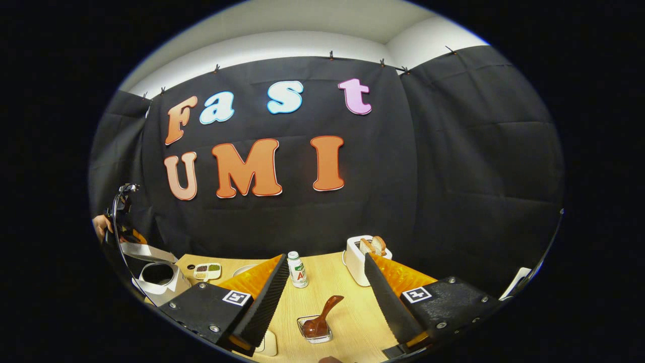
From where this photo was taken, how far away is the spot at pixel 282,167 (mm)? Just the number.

777

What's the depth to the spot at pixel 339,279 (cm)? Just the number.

57

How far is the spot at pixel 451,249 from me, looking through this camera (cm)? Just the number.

59

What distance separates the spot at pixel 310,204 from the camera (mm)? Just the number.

824

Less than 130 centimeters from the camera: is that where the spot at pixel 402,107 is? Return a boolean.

True

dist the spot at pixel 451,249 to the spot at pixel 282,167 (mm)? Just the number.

1040

